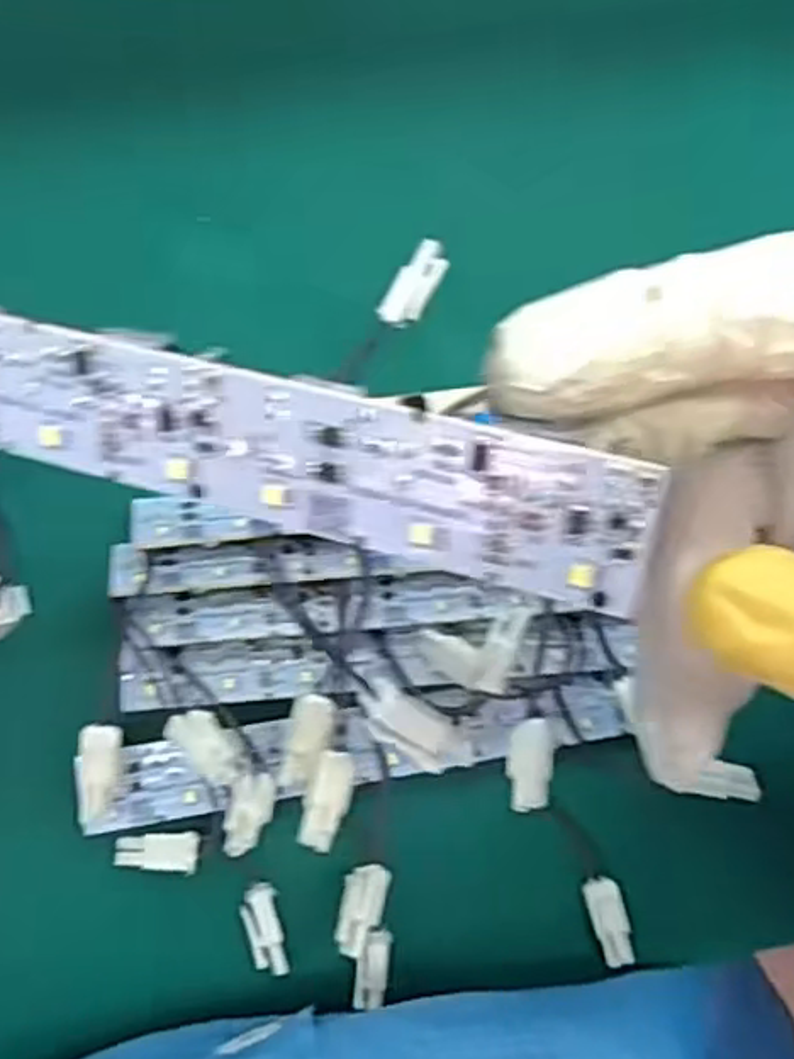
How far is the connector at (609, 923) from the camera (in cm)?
33.4
